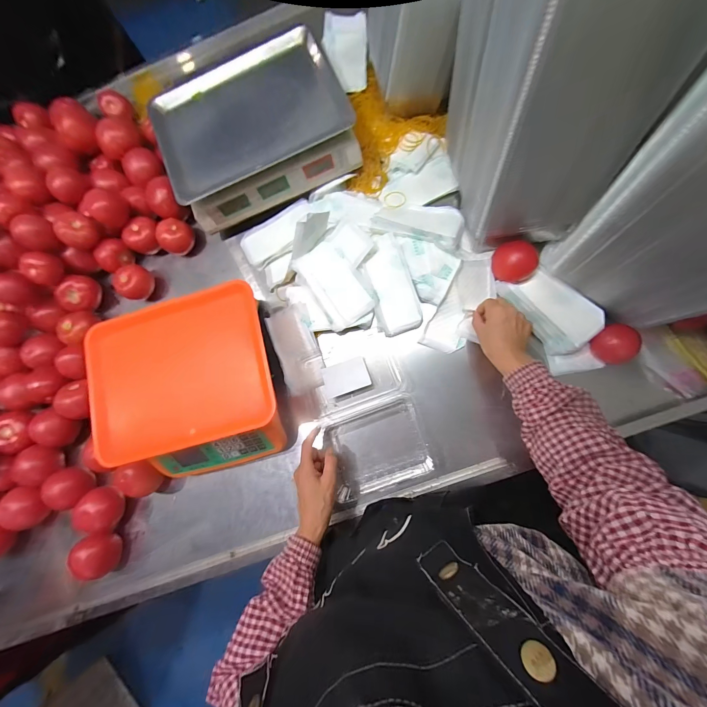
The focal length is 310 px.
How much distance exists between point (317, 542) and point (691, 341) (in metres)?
0.65

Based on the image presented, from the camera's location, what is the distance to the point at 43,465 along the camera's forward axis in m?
0.57

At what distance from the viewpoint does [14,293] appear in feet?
1.89

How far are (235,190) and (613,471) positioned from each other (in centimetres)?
68.3

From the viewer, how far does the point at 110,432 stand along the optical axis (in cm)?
47.8

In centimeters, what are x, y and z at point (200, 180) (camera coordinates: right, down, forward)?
(-27.1, -30.8, 54.3)

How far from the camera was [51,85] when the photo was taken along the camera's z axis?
0.81m

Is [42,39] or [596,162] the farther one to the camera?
[42,39]

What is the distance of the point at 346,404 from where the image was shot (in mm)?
552

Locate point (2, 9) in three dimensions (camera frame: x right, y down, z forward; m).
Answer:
(-0.808, -0.792, 0.705)

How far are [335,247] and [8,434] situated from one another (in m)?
0.69

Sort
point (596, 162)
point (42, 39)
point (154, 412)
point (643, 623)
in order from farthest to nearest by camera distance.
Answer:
1. point (42, 39)
2. point (154, 412)
3. point (596, 162)
4. point (643, 623)

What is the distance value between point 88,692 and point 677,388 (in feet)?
6.70

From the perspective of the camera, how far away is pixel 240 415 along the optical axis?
0.47m

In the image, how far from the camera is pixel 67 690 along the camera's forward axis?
44.37 inches

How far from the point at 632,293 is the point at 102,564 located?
3.085 feet

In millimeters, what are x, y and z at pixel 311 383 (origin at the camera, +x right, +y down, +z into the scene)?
(-77, 54, 555)

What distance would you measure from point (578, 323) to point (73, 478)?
0.92 m

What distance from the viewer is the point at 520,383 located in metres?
0.42

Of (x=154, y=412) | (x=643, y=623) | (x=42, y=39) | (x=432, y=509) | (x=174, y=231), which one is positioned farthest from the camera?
(x=42, y=39)

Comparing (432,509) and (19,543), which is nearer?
(432,509)

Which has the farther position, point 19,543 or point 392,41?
point 19,543

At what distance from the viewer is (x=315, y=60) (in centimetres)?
54.4
